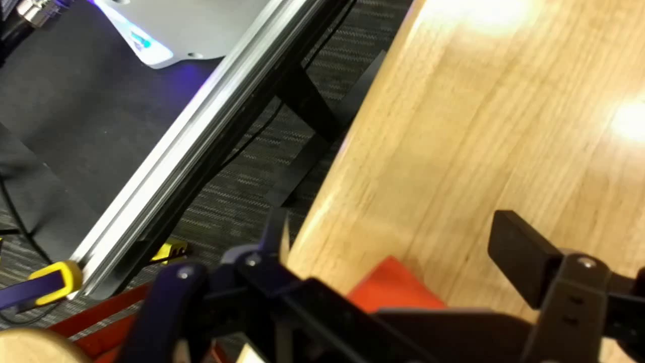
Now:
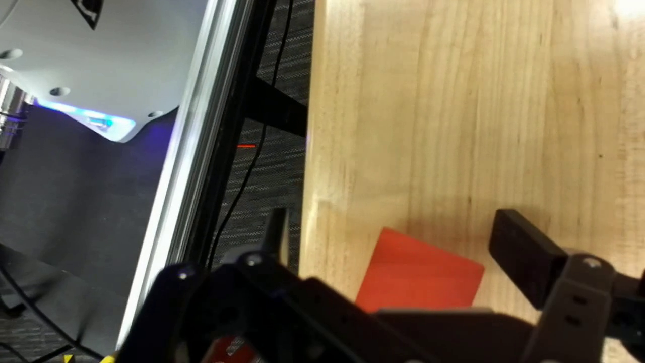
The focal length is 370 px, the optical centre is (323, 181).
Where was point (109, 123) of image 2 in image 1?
[147, 44]
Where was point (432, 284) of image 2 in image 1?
hidden
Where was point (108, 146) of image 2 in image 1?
[135, 65]
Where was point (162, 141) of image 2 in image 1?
[191, 82]
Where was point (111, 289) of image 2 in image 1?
[84, 199]
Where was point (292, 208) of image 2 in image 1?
[271, 187]
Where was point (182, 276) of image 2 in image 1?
on the gripper
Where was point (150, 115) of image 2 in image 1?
[190, 54]
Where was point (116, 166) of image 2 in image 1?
[137, 86]
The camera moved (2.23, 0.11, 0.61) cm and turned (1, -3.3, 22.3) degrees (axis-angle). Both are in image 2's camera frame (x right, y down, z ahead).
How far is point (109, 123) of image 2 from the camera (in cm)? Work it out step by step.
Same point in image 1: (147, 44)
Lens distortion: small
Corrected for the turn = (147, 44) rotated by (-1, 3.3, -22.3) degrees = (137, 125)
Disparity in x = 137 − 109 = 28 px
Pixels from centre = 137 − 323 = -186 px
Depth = (focal length × move right − pixels from centre × move ahead) ÷ disparity = (370 × 2.23 − (-186) × 0.61) ÷ 28 = (825.1 − (-113.46)) ÷ 28 = 938.56 ÷ 28 = 33.5 cm
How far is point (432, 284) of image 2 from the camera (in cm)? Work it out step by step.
Same point in image 1: hidden, so can't triangulate
Depth ≈ 13.0 cm
